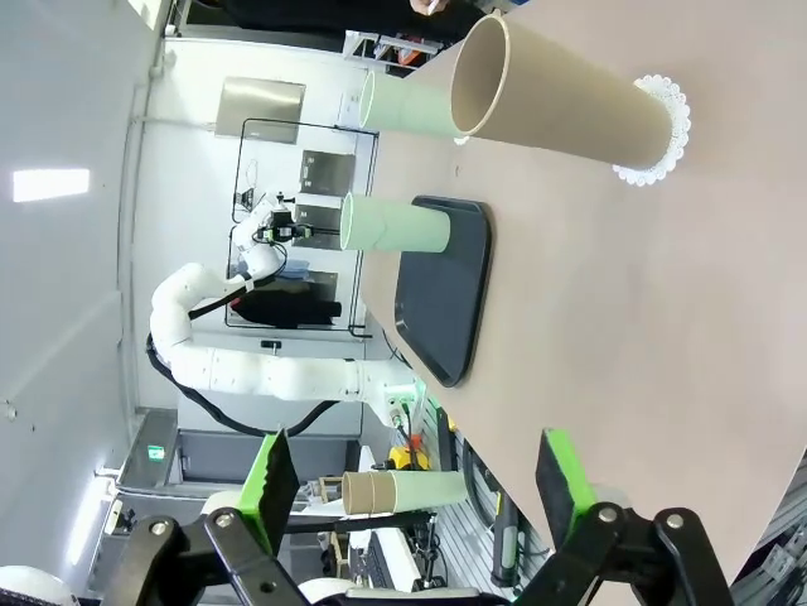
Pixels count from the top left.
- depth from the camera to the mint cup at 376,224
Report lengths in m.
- Estimated at 0.644 meters.
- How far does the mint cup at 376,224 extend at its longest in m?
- close to 0.167 meters
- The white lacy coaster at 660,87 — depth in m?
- Estimated at 0.300 meters.
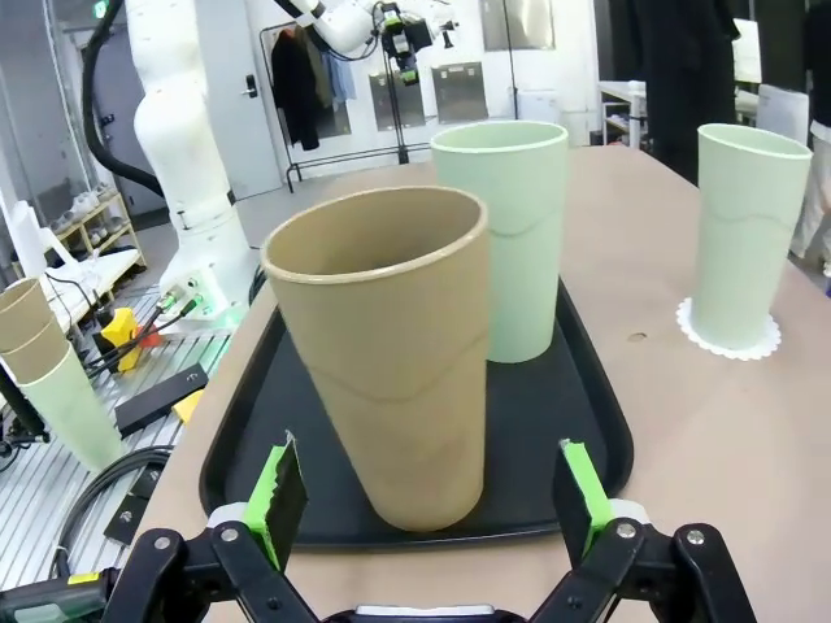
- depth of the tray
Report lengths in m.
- Estimated at 0.301 meters.
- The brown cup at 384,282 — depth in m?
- Estimated at 0.140 meters.
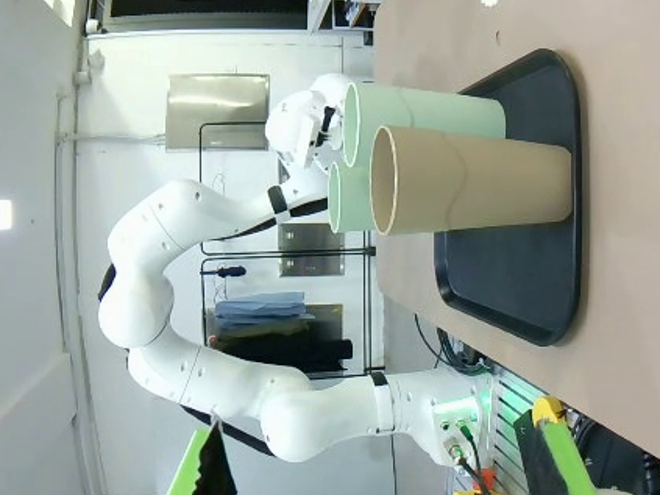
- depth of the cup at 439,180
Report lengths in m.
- Estimated at 0.403 meters.
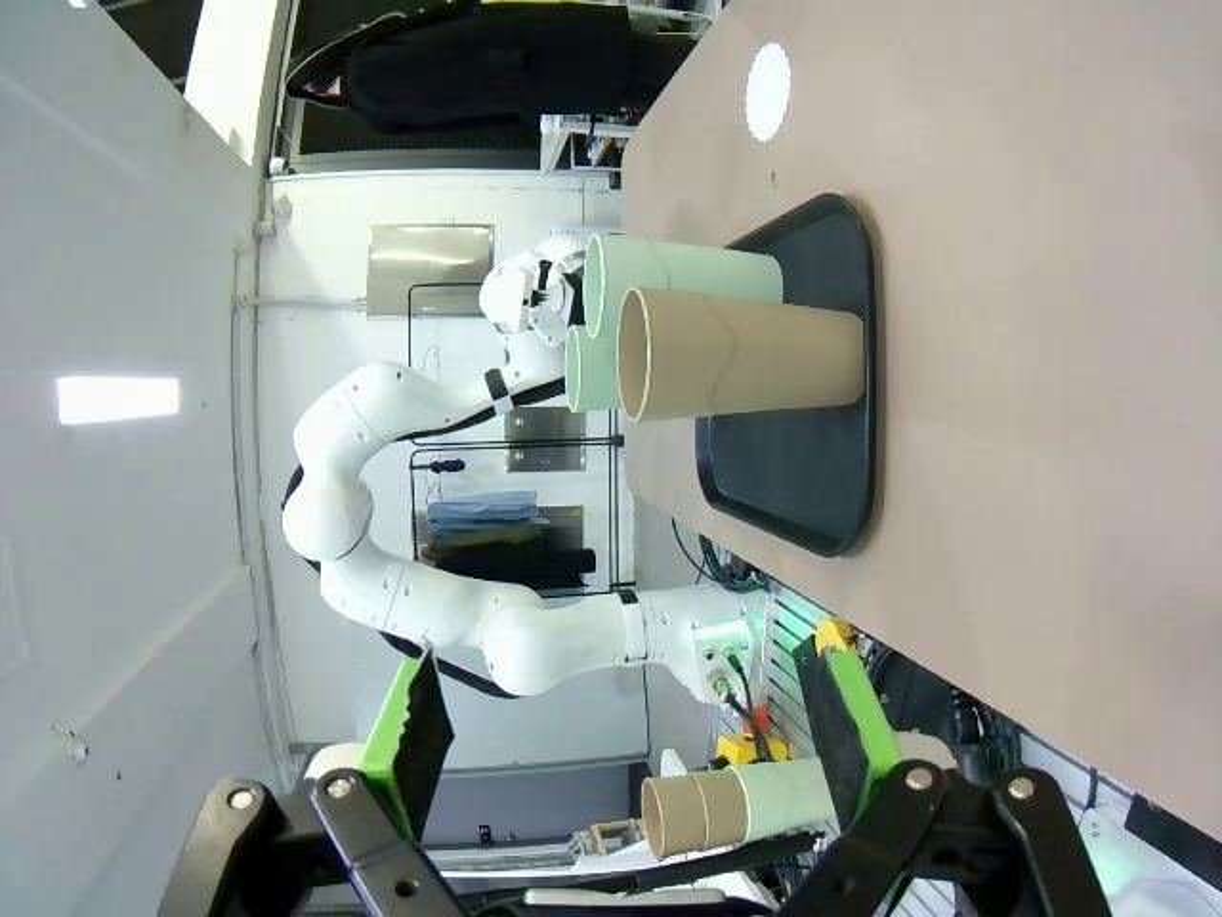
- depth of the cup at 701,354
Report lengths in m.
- Estimated at 0.403 meters.
